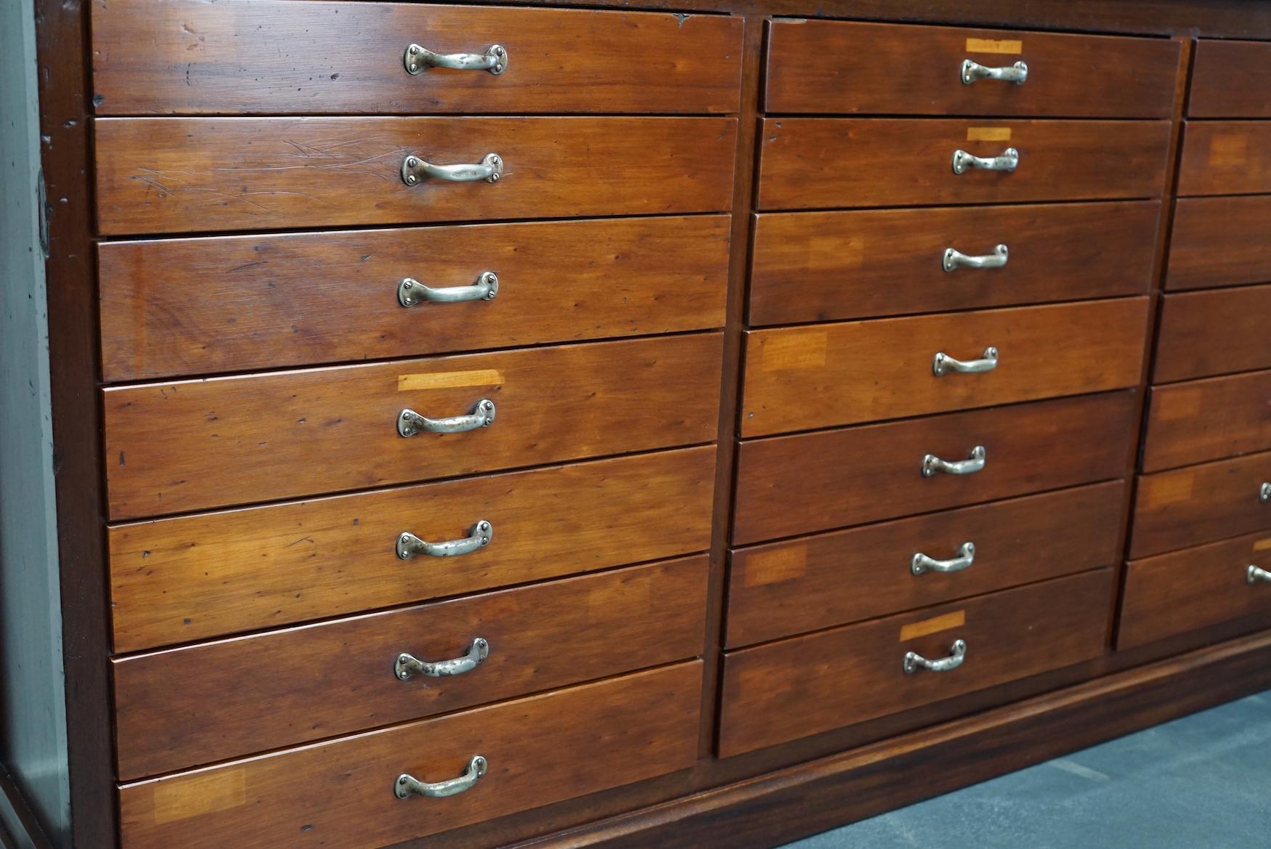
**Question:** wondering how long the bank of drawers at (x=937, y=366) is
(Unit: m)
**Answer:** ~0.78m.

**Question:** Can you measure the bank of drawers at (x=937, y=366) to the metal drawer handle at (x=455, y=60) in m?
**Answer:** ~0.72m.

